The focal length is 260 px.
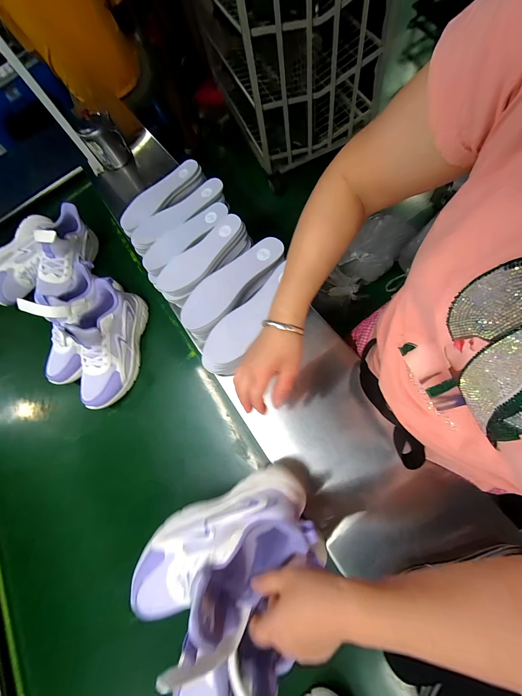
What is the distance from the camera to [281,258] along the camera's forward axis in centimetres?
49.0

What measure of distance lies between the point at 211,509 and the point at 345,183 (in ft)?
1.411

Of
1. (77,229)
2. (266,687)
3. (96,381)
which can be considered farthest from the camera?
(77,229)

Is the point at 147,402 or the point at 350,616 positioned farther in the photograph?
the point at 147,402

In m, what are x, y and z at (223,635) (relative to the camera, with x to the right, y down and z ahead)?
(-0.038, 0.290, 0.262)

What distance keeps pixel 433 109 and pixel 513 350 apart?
0.177 m

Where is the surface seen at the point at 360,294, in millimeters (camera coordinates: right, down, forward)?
(457, -247, 1193)

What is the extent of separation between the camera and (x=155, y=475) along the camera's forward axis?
0.448 meters

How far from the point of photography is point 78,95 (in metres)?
1.229

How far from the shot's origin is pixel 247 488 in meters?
0.360

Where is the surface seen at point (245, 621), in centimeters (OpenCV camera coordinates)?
(-1.6, 29.3, 27.7)

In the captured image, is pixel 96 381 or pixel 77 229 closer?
pixel 96 381

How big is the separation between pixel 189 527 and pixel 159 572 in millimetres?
61

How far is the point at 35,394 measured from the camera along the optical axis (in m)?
0.744

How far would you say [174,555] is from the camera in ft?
1.093

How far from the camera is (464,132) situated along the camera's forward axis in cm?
17.9

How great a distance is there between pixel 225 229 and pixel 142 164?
53.5cm

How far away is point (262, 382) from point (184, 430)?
11.00 inches

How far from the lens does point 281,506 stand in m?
0.321

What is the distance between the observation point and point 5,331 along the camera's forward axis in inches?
31.92

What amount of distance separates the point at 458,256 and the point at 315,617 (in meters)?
0.329

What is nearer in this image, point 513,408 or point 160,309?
point 513,408

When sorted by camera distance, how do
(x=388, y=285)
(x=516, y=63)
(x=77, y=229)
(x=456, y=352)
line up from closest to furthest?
1. (x=516, y=63)
2. (x=456, y=352)
3. (x=77, y=229)
4. (x=388, y=285)
